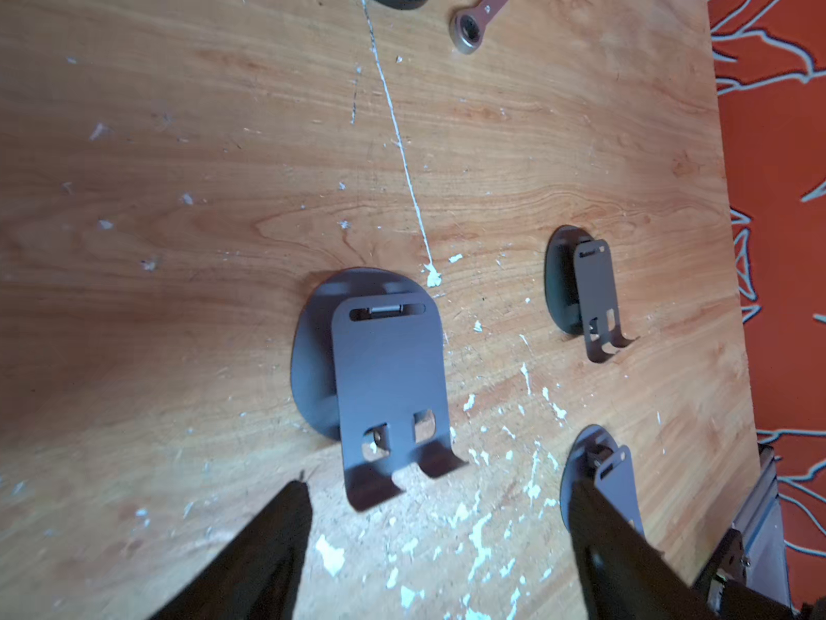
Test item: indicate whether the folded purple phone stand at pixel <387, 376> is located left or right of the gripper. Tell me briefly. Left, that's it.
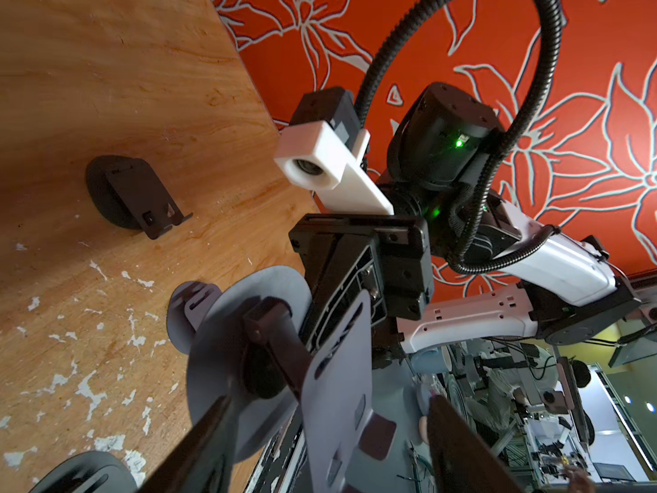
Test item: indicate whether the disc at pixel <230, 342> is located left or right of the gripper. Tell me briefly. Left, that's it.
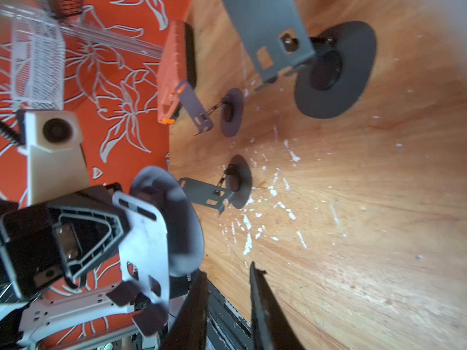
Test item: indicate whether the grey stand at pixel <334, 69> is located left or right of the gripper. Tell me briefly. Right, that's it.
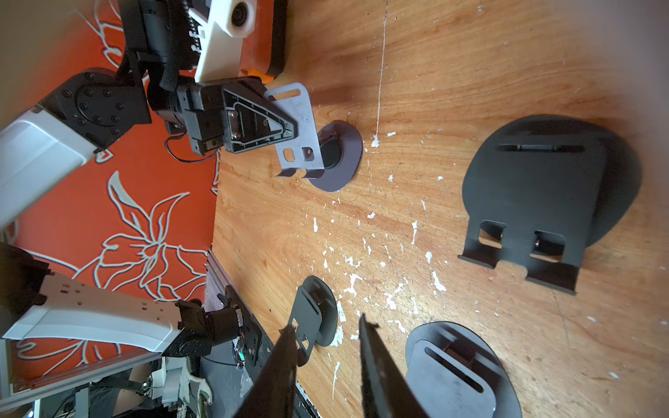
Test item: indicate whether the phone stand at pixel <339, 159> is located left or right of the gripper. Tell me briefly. Right, that's it.
